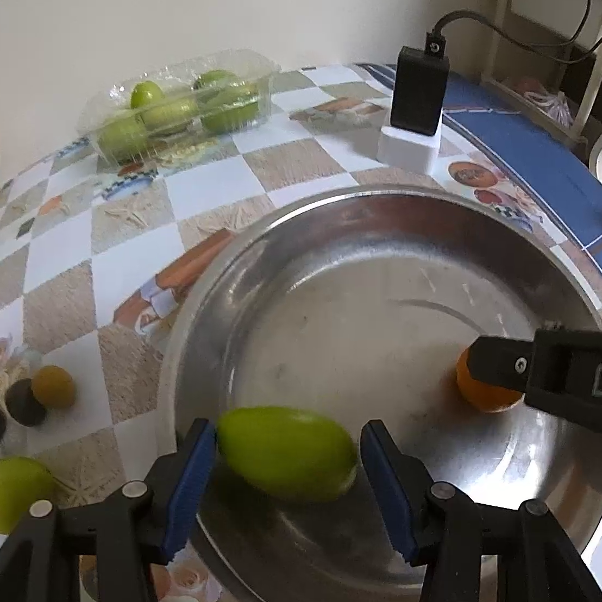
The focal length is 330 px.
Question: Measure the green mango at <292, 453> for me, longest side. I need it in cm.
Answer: 4.7

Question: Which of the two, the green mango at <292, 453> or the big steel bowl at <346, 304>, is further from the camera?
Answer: big steel bowl

